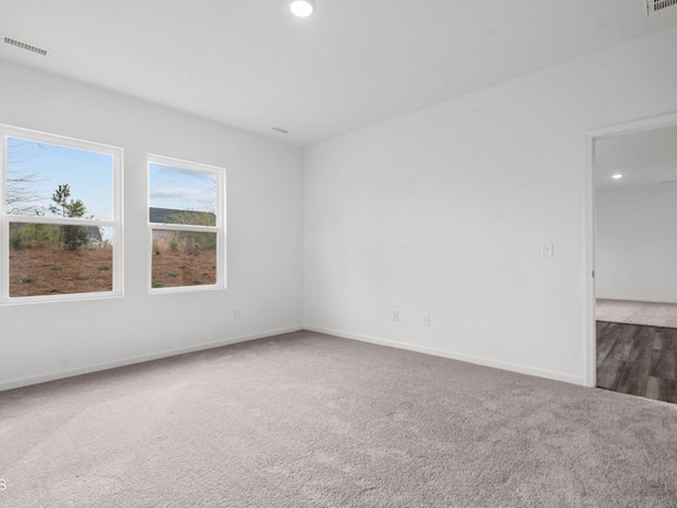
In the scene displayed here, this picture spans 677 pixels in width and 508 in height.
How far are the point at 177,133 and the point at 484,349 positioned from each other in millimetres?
4121

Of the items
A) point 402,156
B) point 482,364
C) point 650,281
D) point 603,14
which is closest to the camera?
point 603,14

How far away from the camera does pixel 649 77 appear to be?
2.73 metres

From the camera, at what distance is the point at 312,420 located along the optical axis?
2469mm

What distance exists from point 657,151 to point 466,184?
4.42 m

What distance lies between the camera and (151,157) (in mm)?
4044

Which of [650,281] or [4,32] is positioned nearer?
[4,32]

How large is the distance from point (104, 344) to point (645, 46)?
538cm

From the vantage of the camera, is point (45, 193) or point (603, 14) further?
point (45, 193)

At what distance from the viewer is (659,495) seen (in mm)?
1642

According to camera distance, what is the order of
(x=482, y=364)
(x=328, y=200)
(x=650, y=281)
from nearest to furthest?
1. (x=482, y=364)
2. (x=328, y=200)
3. (x=650, y=281)

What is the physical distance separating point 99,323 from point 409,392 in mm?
3030

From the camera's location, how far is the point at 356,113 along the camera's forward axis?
4.29 m

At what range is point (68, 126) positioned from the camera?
3.44 m

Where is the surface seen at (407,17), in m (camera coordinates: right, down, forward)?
(0.49, -1.67, 2.54)

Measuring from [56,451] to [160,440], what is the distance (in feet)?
1.77

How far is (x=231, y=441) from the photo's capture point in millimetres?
2197

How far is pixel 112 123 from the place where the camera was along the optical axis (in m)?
3.69

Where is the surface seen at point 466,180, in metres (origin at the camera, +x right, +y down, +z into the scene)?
(1.37, -0.78, 3.80)

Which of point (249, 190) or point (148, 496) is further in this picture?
point (249, 190)

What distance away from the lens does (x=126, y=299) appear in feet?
12.4

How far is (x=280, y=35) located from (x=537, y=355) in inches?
138

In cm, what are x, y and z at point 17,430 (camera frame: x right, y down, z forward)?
(-206, 113, 237)
